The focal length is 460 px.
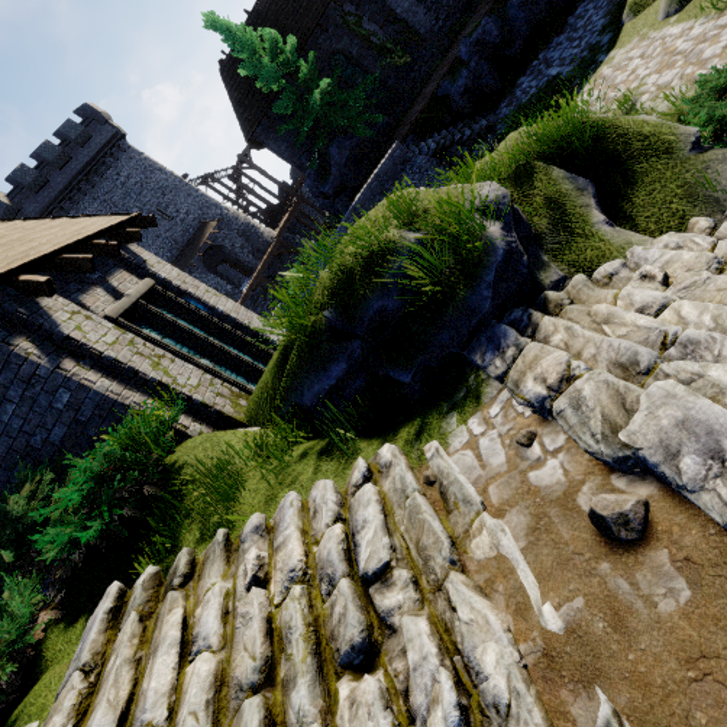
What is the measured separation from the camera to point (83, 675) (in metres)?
3.81

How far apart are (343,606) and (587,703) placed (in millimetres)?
1538

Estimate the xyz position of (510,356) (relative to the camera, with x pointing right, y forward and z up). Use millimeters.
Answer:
(1355, 4282, 79)

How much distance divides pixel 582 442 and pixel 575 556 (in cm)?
77

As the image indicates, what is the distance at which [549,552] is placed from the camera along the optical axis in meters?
2.90

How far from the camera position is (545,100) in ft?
44.6

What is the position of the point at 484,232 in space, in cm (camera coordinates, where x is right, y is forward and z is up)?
(132, 496, 145)

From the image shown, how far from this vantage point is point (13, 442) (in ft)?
23.2

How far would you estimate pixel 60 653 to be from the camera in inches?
186

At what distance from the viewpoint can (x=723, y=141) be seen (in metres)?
5.61

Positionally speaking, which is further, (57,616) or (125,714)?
(57,616)

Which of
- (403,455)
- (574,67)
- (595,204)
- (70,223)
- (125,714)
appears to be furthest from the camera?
(574,67)

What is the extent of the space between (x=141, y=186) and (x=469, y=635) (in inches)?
1586

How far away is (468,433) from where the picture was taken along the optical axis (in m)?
4.23

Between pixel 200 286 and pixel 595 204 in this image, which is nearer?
pixel 595 204

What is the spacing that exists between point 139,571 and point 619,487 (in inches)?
176

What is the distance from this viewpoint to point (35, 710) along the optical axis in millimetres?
4085

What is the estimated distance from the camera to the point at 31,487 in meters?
6.08

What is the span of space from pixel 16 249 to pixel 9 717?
6889 millimetres

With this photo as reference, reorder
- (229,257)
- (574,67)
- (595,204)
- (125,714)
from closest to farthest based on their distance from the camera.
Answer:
(125,714)
(595,204)
(574,67)
(229,257)

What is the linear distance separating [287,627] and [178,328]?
24.6 ft

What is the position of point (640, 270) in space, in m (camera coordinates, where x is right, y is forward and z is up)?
(2.72, 4.48, 0.93)
